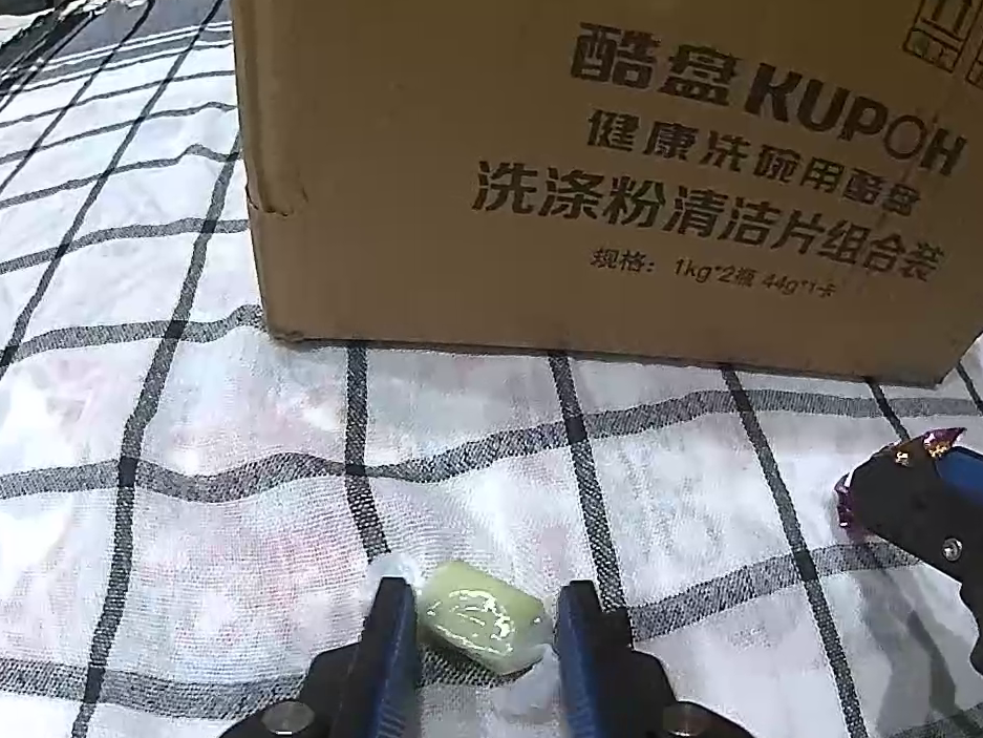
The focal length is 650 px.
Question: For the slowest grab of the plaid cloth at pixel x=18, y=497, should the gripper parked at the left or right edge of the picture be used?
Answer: Right.

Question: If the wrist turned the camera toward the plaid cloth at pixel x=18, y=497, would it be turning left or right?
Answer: Left.

